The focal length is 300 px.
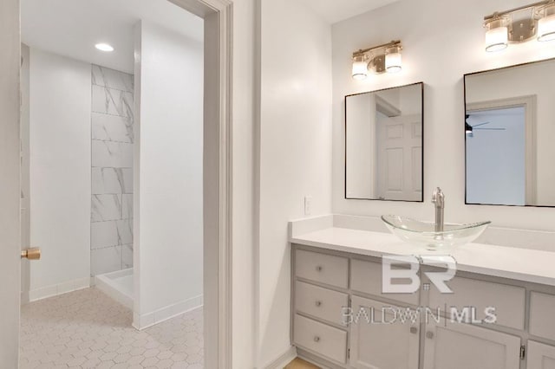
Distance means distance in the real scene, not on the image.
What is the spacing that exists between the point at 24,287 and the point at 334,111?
346 cm

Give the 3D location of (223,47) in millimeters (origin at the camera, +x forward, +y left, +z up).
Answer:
(1624, 292, 740)

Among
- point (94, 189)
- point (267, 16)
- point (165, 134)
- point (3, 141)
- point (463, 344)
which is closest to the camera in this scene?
point (3, 141)

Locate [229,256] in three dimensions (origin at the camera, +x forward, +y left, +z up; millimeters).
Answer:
(1659, 265, -399)

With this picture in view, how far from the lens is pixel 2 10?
74 centimetres

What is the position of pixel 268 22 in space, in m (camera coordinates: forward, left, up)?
(1.83, 0.06, 0.99)

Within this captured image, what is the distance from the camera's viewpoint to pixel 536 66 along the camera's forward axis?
1686 millimetres

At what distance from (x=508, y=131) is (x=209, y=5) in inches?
71.6

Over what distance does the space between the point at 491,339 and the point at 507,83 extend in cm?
142

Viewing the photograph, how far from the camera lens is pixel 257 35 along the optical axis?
1800 mm

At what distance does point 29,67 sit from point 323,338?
3.72 meters

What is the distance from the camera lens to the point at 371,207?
2.32 metres

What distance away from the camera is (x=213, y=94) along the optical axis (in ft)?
5.35

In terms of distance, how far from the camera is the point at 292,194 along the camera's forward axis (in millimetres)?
2072

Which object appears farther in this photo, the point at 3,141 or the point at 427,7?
the point at 427,7

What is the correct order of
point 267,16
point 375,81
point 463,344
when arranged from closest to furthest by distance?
point 463,344
point 267,16
point 375,81

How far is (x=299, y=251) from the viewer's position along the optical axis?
2.04 metres

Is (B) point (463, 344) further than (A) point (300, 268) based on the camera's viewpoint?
No

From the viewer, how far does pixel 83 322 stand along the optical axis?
2605mm

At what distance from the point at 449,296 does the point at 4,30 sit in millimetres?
1941

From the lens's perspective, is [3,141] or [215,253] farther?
[215,253]

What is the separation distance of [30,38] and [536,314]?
14.1 feet

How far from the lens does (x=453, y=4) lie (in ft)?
6.41
